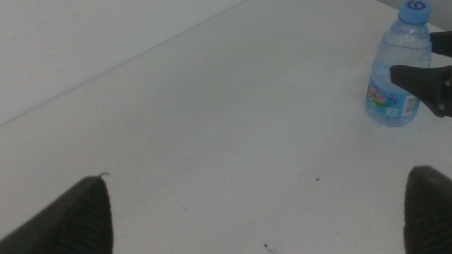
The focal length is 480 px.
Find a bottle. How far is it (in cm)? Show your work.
Position in the image: (405, 48)
Edge pixels: (377, 55), (421, 67)
Size in pixels = √((421 - 377)² + (67 - 55)²) = 46 px
Physical size ≈ 5.0 cm
Distance = focal length · physical size / size in pixels = 480 · 5.0 / 46 = 52.2 cm
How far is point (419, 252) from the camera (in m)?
0.111
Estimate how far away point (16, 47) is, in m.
0.604
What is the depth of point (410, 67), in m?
0.507
